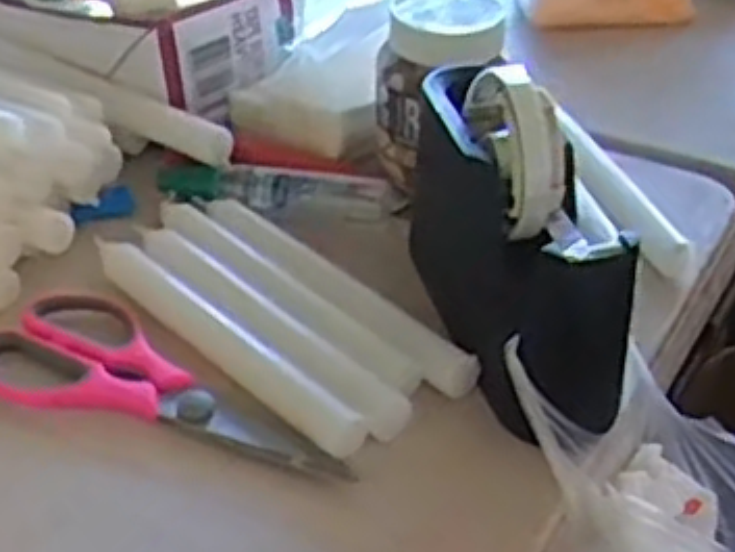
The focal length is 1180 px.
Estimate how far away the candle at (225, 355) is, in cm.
58.2
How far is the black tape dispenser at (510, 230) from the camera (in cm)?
56.0
